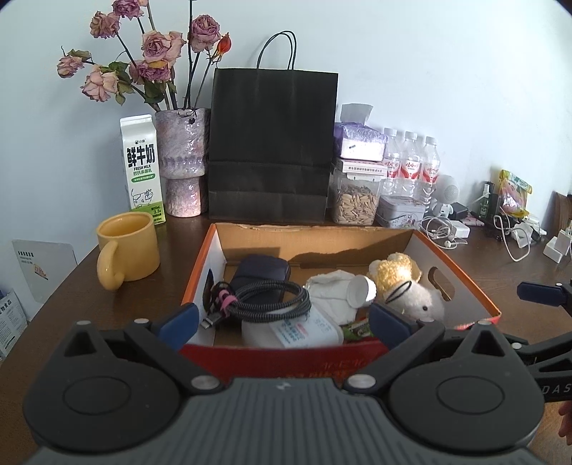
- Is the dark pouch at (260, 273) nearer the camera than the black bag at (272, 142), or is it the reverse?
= dark pouch
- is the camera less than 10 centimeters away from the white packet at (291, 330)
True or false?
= False.
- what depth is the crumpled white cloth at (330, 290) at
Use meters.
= 0.355
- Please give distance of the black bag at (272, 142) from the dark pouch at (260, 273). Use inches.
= 11.7
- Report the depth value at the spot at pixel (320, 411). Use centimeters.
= 4.9
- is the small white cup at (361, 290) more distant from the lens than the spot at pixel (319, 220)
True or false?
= False.
